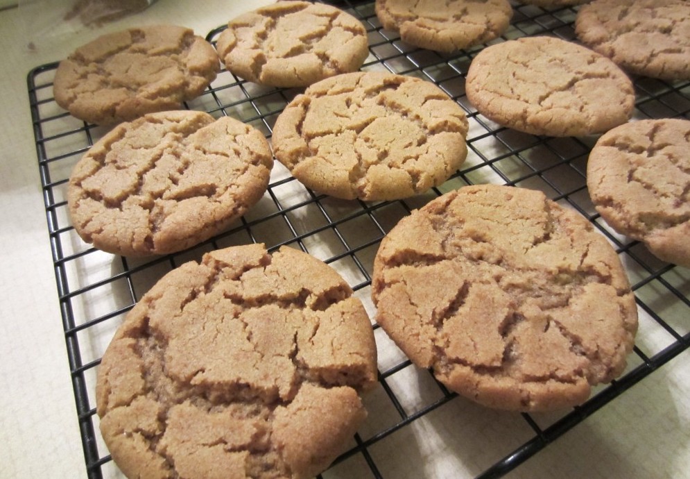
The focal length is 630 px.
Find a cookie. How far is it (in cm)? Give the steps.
Pixel: (505, 297)
Edge pixels: (380, 247), (630, 349)
Apparent size = sqrt((630 - 380)^2 + (349 - 247)^2) = 270 px
Real size ≈ 8.2 cm
Distance from the camera = focal length * real size / apparent size = 630 * 8.2 / 270 = 19.1 cm
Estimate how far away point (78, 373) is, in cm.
18.8
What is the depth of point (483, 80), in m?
0.263
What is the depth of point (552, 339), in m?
0.183
